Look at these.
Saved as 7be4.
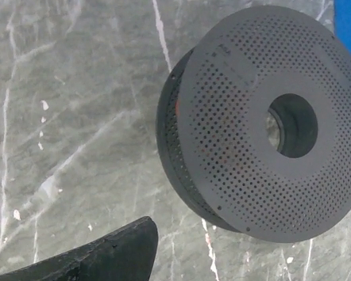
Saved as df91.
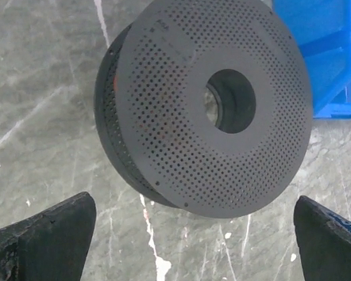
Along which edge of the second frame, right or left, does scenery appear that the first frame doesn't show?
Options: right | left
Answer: right
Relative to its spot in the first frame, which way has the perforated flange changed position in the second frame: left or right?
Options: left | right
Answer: left
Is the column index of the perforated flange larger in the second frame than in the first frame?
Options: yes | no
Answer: no
